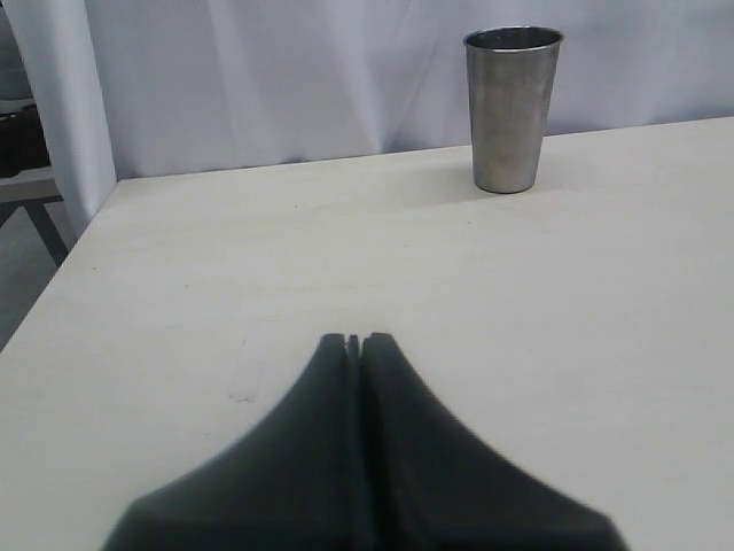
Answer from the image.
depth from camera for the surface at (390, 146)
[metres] 0.675 m
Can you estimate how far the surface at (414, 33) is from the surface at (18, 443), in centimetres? 50.8 cm
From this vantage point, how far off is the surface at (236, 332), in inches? 16.3 in
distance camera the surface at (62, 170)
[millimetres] 588 mm
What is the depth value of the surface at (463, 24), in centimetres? 60.5 cm
